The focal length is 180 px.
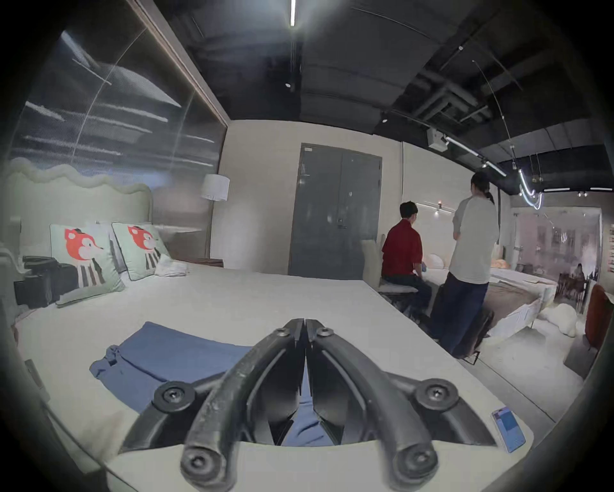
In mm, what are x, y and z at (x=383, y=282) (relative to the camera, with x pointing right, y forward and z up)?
(719, 1580, -333)

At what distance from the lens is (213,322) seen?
1.821 ft

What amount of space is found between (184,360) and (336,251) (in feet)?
8.91

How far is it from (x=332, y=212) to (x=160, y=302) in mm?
2623

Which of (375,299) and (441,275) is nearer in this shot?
(375,299)

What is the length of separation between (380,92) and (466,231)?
199.6 cm

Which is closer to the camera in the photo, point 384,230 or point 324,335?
point 324,335

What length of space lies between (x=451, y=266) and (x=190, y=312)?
5.412 feet

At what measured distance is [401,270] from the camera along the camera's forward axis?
159.1cm

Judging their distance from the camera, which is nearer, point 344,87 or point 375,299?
point 375,299

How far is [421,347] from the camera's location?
49.0cm

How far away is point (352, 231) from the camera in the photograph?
2.91 meters

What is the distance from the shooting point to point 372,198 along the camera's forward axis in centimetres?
287.1

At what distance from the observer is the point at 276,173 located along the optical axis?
107.93 inches

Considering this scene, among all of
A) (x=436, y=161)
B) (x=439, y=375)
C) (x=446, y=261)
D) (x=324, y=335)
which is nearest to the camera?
(x=324, y=335)

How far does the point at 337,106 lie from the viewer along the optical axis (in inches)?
85.21

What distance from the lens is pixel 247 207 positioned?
2748mm

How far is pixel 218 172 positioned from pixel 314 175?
5.285ft

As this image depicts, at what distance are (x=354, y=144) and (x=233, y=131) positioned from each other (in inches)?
83.70

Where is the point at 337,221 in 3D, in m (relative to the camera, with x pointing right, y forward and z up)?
(0.488, 2.878, 0.393)

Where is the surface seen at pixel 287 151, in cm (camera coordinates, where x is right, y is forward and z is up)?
(-32.1, 272.0, 155.1)

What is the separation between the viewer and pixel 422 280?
1543mm

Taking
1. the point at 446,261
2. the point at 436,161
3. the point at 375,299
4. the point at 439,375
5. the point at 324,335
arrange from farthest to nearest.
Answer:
the point at 436,161, the point at 446,261, the point at 375,299, the point at 439,375, the point at 324,335
